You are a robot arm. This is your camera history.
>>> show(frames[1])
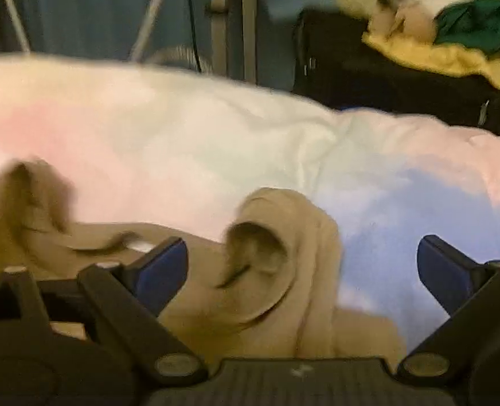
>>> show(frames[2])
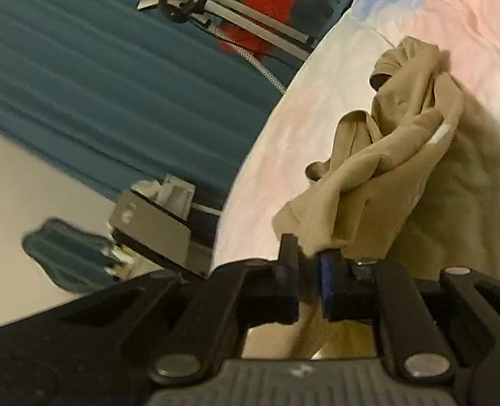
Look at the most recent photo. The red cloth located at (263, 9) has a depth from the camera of 1.356 m.
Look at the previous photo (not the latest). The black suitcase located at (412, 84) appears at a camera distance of 0.784 m.
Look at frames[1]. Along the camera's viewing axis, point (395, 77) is 0.790 m out.
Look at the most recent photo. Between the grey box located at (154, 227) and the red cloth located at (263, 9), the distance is 1.030 m.
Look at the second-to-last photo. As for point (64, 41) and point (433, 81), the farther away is point (64, 41).
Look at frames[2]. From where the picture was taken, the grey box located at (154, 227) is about 1.864 m away.
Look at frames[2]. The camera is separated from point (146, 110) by 2.076 m.
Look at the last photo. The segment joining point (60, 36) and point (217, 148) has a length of 0.999 m.
